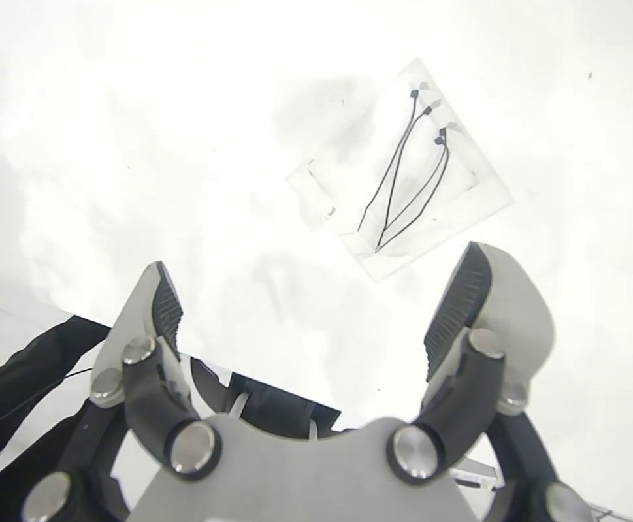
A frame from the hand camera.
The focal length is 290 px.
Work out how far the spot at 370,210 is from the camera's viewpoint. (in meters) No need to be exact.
0.21 m
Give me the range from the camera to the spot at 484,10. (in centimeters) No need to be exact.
15 cm
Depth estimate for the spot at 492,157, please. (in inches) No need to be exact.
7 in
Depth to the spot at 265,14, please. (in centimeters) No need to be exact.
17 cm
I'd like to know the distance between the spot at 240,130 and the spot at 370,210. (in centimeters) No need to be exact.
11 cm
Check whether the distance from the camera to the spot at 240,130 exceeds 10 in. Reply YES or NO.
NO
